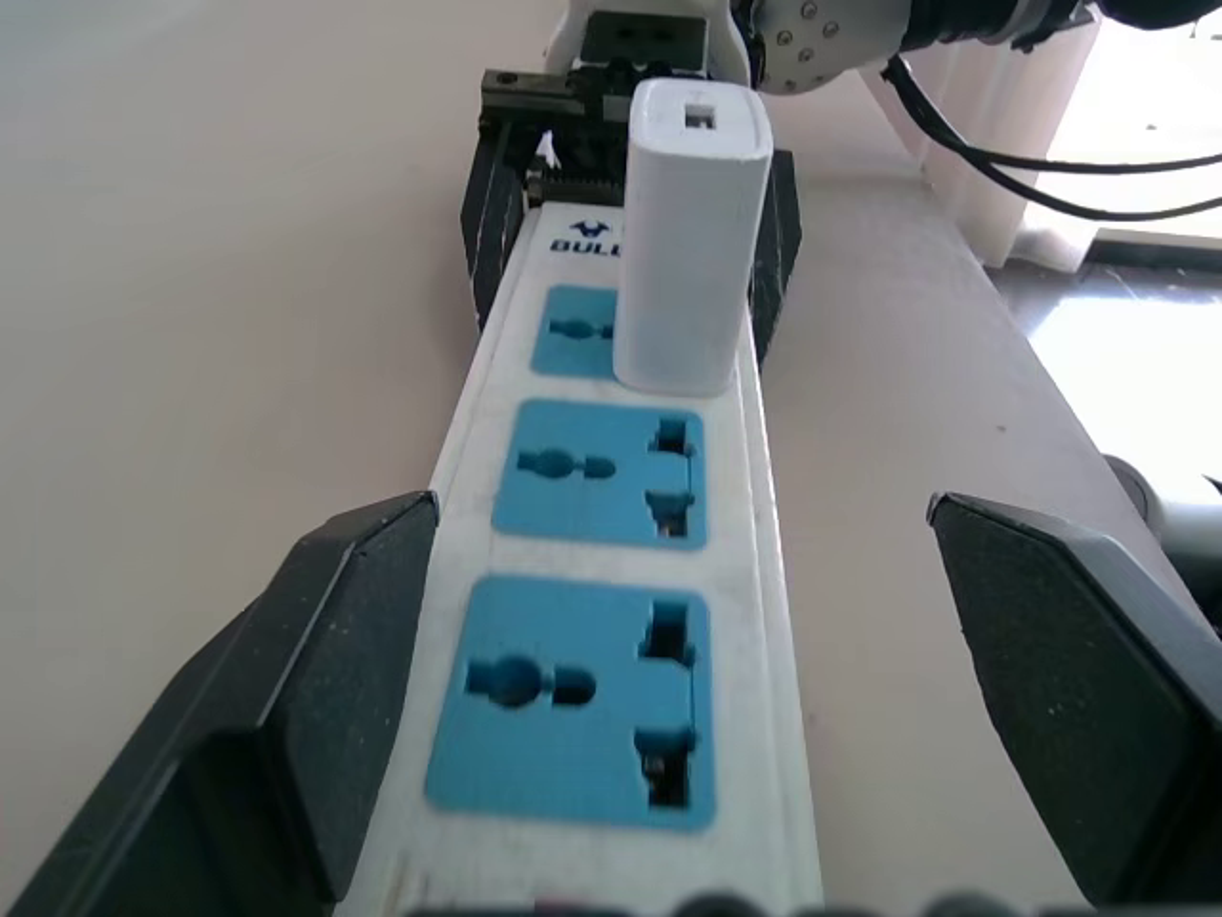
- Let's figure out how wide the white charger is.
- About 23 mm.
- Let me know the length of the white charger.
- About 58 mm.
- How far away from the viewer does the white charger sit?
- About 125 mm.
